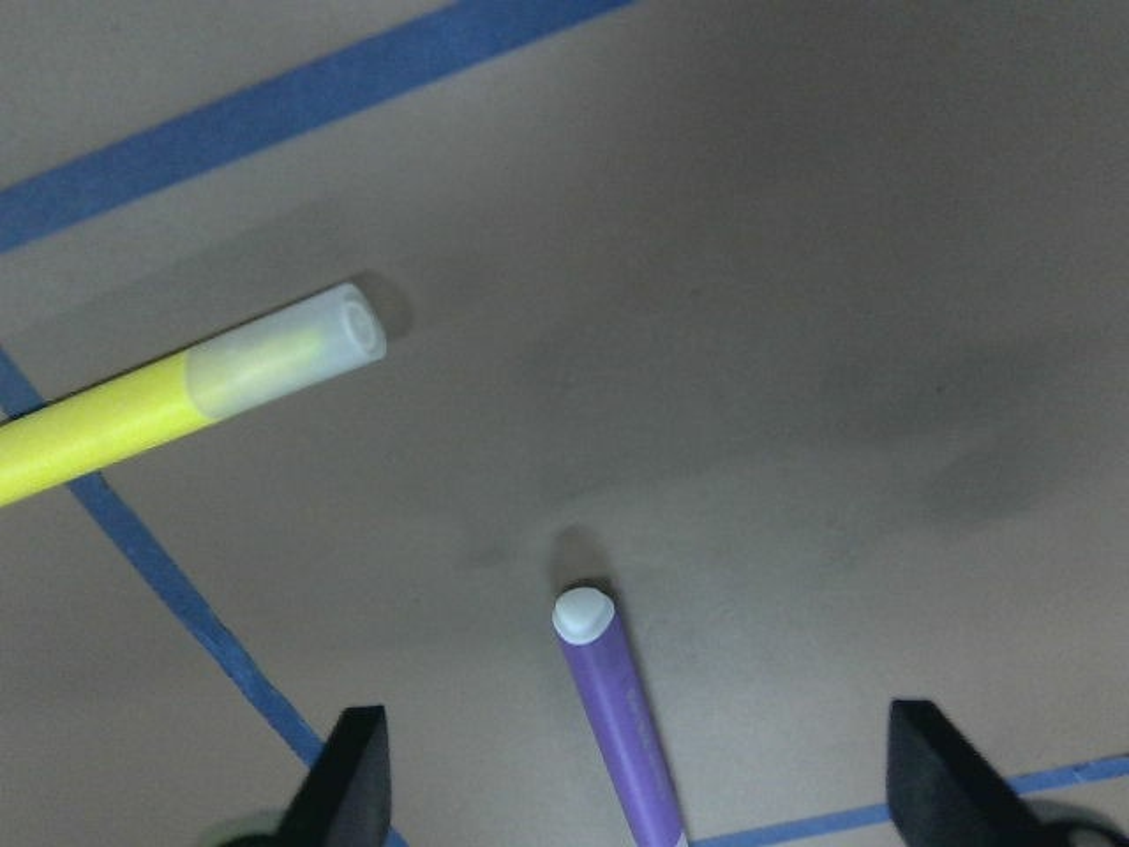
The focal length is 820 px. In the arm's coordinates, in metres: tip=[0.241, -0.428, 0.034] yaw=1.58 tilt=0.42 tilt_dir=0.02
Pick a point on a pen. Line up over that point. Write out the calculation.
Pen: pixel (623, 724)
Going straight down, the gripper lands at: (619, 569)
Error right in the image ~ 0.001 m
Error up in the image ~ -0.043 m
Image right, in the arm's axes = (cos(yaw), sin(yaw)) = (cos(1.58), sin(1.58)) = (-0.009, 1.000)
Image up, in the arm's axes = (-sin(yaw), cos(yaw)) = (-1.000, -0.009)
Move = error right * image right + error up * image up = 0.001 * (-0.009, 1.000) + (-0.043) * (-1.000, -0.009) = (0.043, 0.001) m
Target = tip + move = (0.241, -0.428) + (0.043, 0.001) = (0.284, -0.427) m
Length of the move = sqrt(0.043**2 + 0.001**2) = 0.043 m
Lined up to begin with (within 0.02 m)? 0.043 >= 0.02, so no
